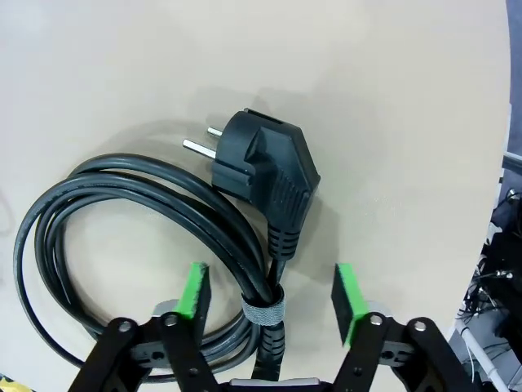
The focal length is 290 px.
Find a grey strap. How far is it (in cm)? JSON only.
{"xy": [267, 316], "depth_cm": 13.4}
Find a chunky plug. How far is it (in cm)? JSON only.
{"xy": [263, 167], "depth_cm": 10.4}
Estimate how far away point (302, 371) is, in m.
0.181
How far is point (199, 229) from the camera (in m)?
0.125
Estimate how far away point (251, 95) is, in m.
0.125
